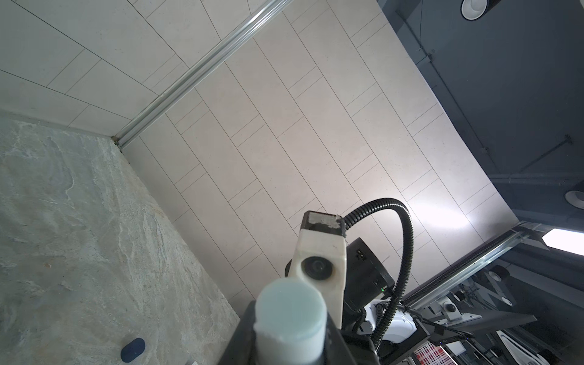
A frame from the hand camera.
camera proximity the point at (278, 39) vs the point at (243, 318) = the point at (243, 318)
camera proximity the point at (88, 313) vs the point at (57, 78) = the point at (88, 313)
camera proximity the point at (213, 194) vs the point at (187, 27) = the point at (187, 27)
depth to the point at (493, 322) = 58.8 centimetres
